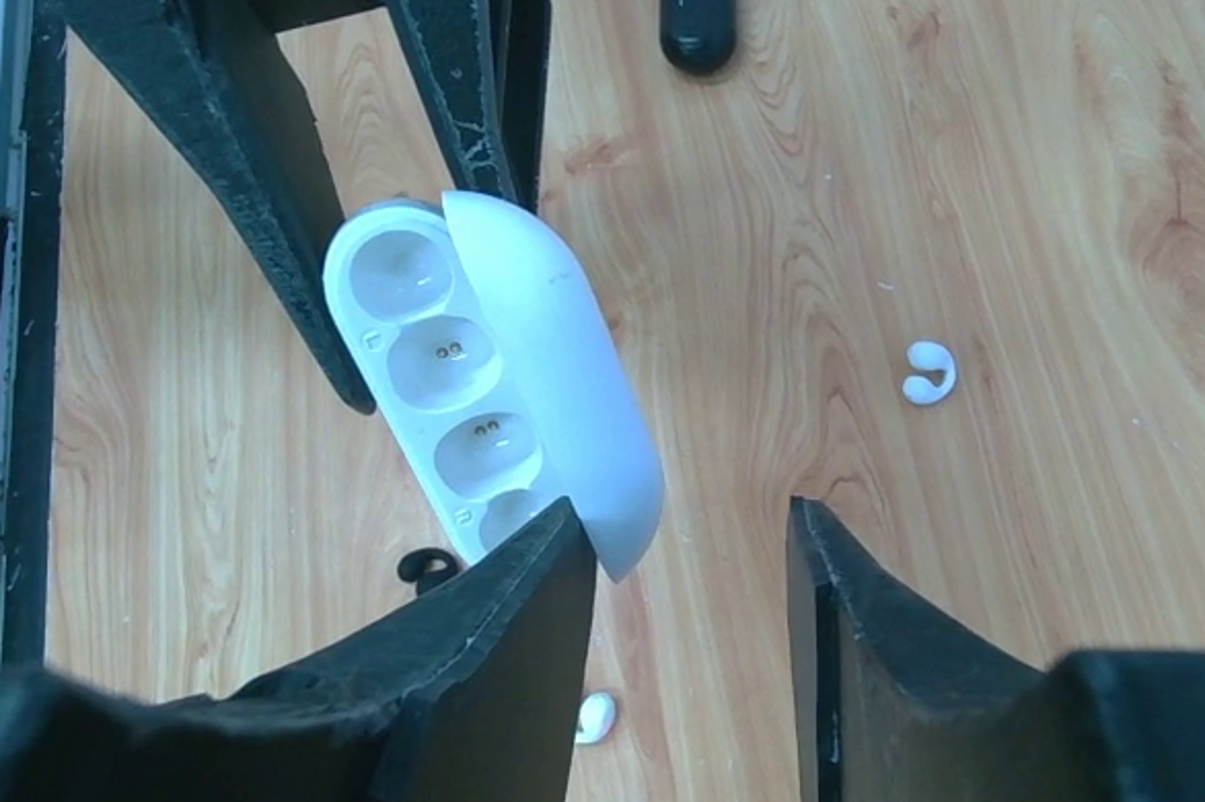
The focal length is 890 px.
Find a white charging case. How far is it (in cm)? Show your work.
Position in the image: (467, 317)
Edges: (397, 441), (608, 336)
Apparent span = sqrt((608 - 397)^2 + (441 - 336)^2) = 236 px
Physical span: about 3.6 cm
Distance from the camera = focal length * physical span / apparent span = 890 * 3.6 / 236 = 13.6 cm
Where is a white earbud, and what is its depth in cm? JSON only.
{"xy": [928, 358], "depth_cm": 39.4}
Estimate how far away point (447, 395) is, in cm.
13.2
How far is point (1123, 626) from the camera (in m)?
0.365
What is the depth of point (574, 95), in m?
0.460
